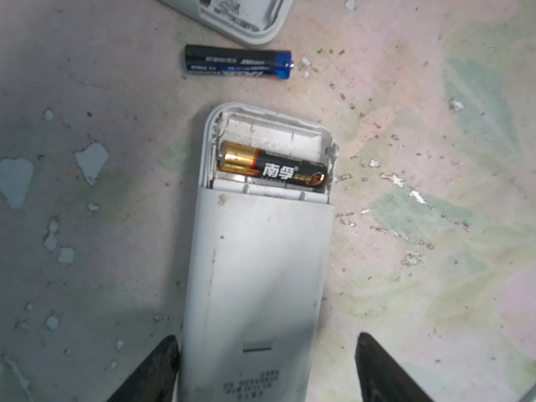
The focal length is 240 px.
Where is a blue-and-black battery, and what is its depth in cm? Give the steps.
Location: (207, 60)
Endpoints: (184, 59), (293, 65)
Apparent span = sqrt((293 - 184)**2 + (65 - 59)**2) = 109 px
Physical span ~ 4.3 cm
Depth = focal length * physical span / apparent span = 240 * 4.3 / 109 = 9.5 cm
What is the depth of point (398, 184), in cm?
11.2
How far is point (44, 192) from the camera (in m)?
0.109
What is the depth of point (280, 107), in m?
0.107
